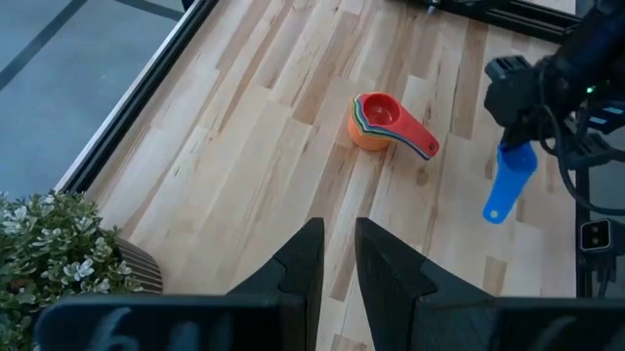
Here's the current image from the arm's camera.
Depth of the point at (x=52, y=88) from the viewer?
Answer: 150.2 centimetres
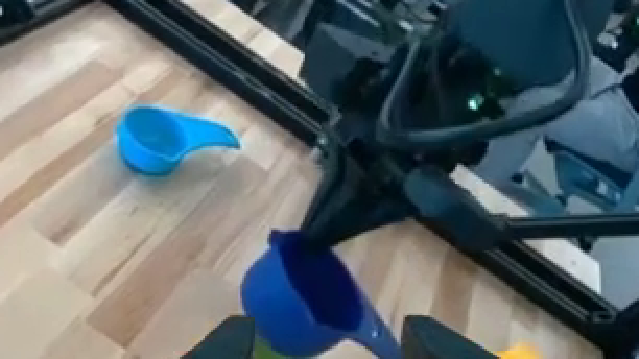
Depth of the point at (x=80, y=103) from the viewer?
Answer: 64.7 centimetres
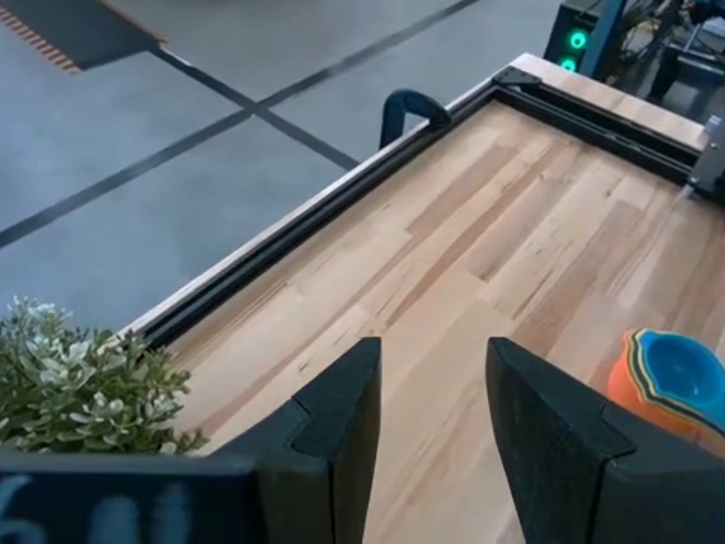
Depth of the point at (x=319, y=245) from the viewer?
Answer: 54.2 centimetres
